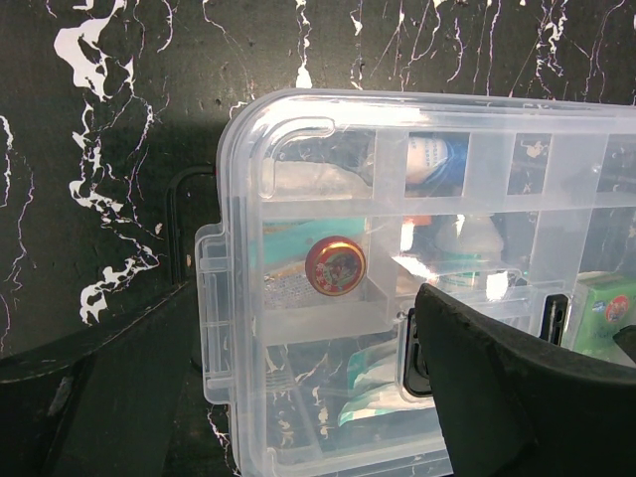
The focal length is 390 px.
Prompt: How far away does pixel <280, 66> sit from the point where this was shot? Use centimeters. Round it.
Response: 24 centimeters

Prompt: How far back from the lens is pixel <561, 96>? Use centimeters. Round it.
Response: 30 centimeters

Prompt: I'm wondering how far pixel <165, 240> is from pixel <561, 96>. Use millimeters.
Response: 311 millimeters

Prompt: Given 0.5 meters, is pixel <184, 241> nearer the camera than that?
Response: Yes

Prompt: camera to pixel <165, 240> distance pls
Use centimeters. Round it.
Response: 25 centimeters

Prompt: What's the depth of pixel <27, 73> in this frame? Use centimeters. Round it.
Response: 21 centimeters

